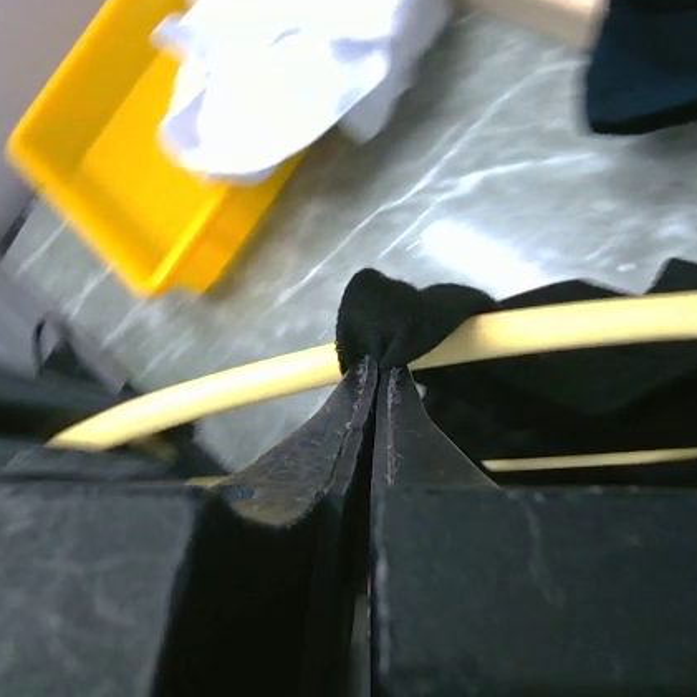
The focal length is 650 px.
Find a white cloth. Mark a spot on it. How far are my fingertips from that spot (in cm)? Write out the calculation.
Where the fingertips would meet: pixel (380, 377), depth: about 14.9 cm
White cloth: pixel (303, 33), depth: about 41.2 cm
Ahead = object depth - fingertip depth = 41.2 - 14.9 = 26.3 cm
Right of the fingertips: about -5.8 cm
Down from the fingertips: about -18.5 cm
Total distance = sqrt(ahead^2 + right^2 + down^2) = sqrt(26.3^2 + (-5.8)^2 + (-18.5)^2) = 32.7 cm
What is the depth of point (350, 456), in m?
0.090
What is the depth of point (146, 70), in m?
0.604
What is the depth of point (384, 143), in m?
0.484
